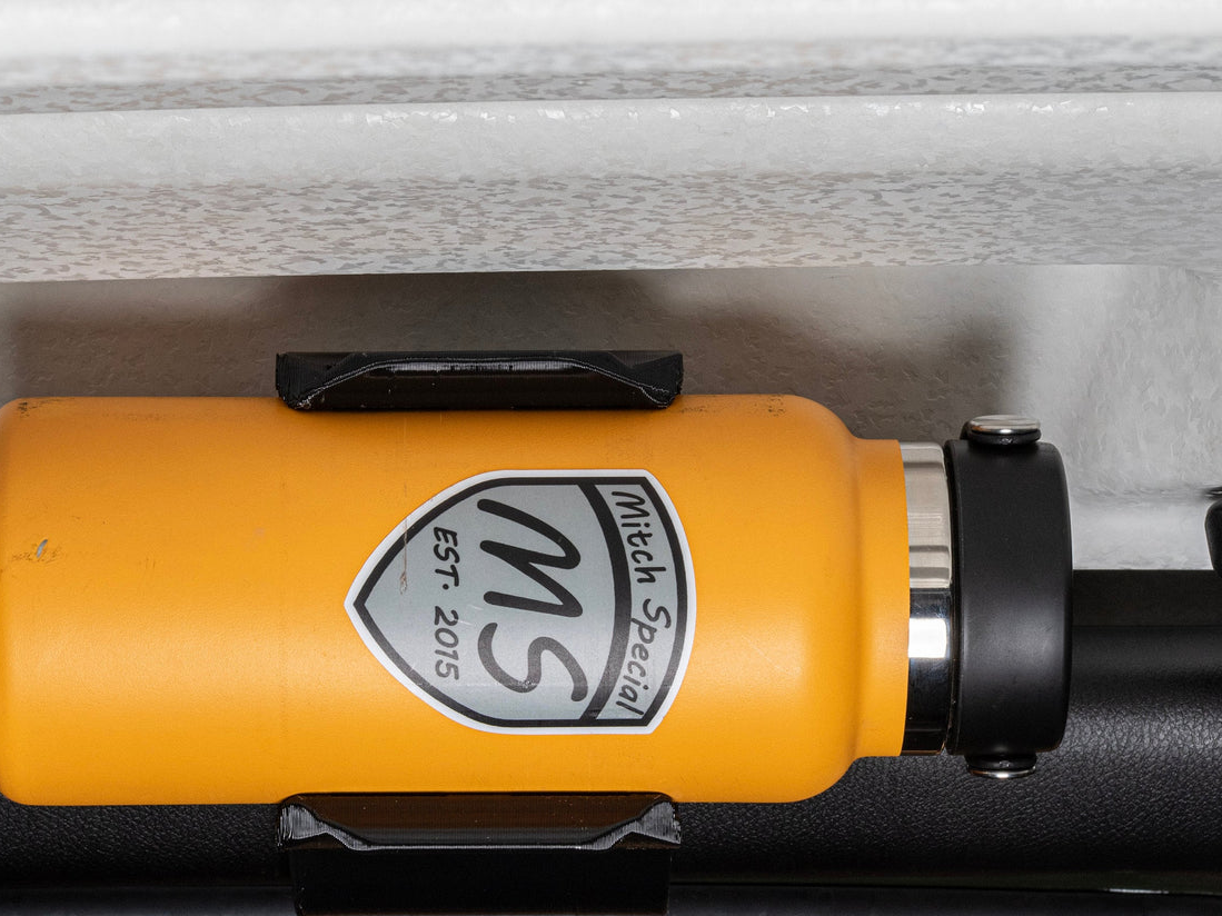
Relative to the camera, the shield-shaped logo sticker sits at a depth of 33.2 cm.
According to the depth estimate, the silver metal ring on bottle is 34.4 cm from the camera.
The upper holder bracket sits 35.2 cm from the camera.
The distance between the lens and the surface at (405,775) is 34.4 cm.
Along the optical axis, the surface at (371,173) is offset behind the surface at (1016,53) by 5.5 cm.
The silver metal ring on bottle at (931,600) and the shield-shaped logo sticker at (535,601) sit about 8.7 cm from each other.
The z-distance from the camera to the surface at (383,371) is 35.0 cm.
